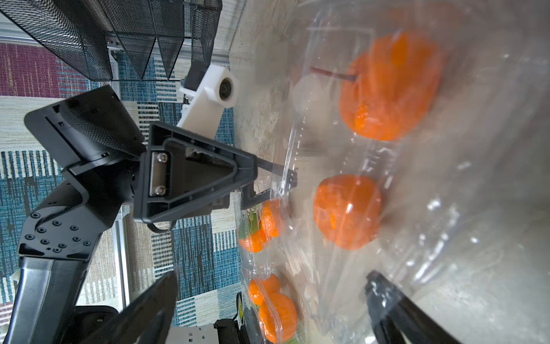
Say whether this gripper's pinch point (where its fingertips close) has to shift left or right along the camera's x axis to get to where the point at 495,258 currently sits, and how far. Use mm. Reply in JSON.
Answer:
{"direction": "right", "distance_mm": 117}

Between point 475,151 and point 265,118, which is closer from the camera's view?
point 475,151

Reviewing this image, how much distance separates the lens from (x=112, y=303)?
63.3 cm

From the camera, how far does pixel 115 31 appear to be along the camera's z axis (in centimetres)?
52.7

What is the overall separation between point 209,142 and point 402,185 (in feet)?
0.476

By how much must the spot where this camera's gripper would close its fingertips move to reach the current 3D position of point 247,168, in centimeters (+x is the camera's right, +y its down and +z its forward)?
(-1.8, -5.2, 3.8)

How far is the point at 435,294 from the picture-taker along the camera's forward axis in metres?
0.129

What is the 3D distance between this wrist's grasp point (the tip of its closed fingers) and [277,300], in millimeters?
272

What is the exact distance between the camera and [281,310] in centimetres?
30.1

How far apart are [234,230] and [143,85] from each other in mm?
584

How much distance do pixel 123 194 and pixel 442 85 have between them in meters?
0.299

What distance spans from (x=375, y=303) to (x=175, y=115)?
755 mm

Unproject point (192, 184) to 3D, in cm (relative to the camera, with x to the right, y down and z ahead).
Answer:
(-5.9, 1.0, 14.3)

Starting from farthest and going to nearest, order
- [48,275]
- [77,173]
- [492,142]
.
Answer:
1. [48,275]
2. [77,173]
3. [492,142]

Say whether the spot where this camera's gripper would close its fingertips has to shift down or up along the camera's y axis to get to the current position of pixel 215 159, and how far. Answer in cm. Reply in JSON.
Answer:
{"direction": "up", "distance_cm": 5.8}

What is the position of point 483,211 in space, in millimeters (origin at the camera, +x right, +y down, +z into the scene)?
(114, 21, 104)

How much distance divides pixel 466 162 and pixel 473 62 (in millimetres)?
50

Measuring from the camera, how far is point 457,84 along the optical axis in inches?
4.28

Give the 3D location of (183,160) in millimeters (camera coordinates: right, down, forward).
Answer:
(-65, -7, 141)

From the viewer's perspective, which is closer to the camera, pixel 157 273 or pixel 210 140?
pixel 210 140

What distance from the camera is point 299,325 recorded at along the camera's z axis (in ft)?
1.031

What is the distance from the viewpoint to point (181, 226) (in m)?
0.714

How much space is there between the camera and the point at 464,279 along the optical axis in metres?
0.114

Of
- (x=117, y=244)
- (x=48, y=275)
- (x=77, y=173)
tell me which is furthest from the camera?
(x=117, y=244)

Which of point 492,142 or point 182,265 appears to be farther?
point 182,265

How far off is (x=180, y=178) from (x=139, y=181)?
0.027m

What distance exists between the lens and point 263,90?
0.385 m
